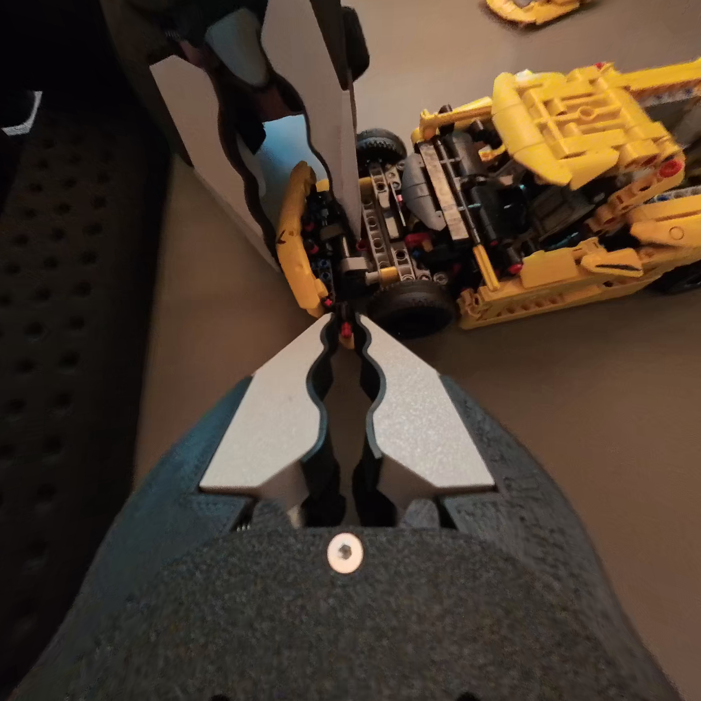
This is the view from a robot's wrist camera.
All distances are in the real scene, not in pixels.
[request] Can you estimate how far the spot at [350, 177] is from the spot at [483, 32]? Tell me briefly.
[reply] Roughly 0.258 m in a straight line.
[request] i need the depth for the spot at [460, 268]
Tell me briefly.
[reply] Estimated at 0.151 m.
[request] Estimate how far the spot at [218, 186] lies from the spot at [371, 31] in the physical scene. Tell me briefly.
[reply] Roughly 0.260 m in a straight line.
